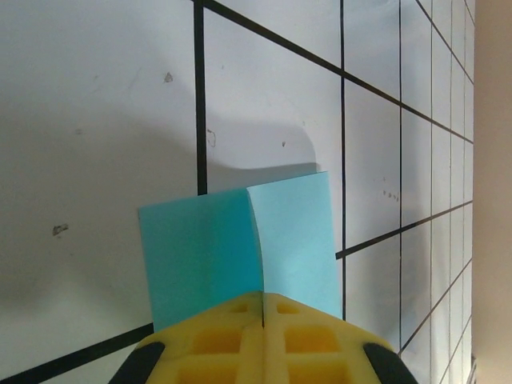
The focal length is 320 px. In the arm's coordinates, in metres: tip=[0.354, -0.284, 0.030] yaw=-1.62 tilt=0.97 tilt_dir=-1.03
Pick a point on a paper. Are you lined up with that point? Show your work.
Paper: pixel (232, 244)
Where the gripper would land if lowered straight down: (218, 297)
Gap right in the picture ≈ 0.007 m
Gap up in the picture ≈ 0.016 m
Picture right, in the arm's axes = (cos(yaw), sin(yaw)) = (cos(-1.62), sin(-1.62)) = (-0.049, -0.999)
Picture up, in the arm's axes = (-sin(yaw), cos(yaw)) = (0.999, -0.049)
Move = gap right × picture right + gap up × picture up = 0.007 × (-0.049, -0.999) + 0.016 × (0.999, -0.049) = (0.016, -0.008) m
Target = tip + move = (0.354, -0.284) + (0.016, -0.008) = (0.370, -0.292) m
Length of the move = √(0.016² + (-0.008)²) = 0.018 m
Lined up (within 0.02 m)? 0.018 < 0.02, so yes
